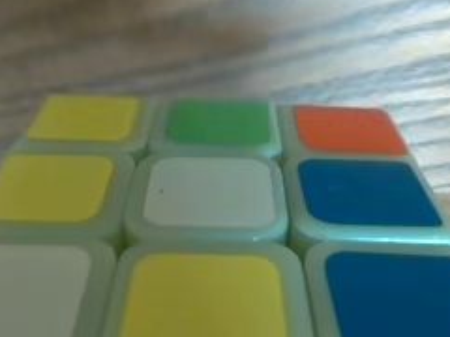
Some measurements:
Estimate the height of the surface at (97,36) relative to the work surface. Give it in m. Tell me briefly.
It's 0.000 metres up.
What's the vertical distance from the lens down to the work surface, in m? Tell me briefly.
The camera is at 0.152 metres.
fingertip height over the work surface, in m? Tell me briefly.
The drop is 0.077 metres.
